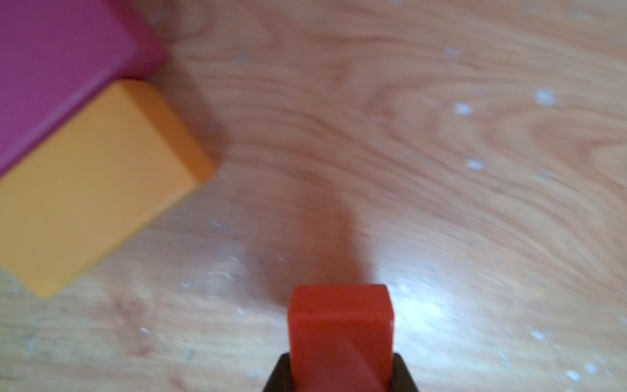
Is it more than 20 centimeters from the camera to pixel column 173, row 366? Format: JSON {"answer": false}
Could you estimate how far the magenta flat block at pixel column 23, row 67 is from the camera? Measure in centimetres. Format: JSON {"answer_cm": 7.1}
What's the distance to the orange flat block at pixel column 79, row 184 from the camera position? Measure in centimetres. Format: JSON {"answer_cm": 7.9}
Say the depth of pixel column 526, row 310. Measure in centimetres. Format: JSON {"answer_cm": 10.5}
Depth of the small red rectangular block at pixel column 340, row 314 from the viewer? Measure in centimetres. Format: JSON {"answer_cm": 7.3}
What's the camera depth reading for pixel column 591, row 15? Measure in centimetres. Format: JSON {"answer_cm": 7.7}
